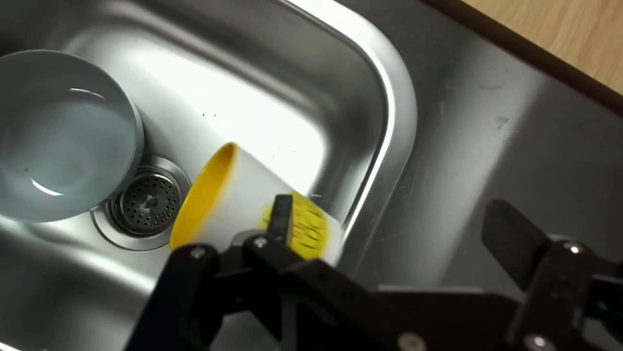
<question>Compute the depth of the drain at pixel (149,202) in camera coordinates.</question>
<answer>16.9 in.</answer>
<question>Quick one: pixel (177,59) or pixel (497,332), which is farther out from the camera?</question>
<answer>Pixel (177,59).</answer>
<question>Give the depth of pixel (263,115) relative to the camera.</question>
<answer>17.6 in.</answer>
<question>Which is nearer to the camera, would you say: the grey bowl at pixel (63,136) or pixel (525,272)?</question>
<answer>Pixel (525,272).</answer>
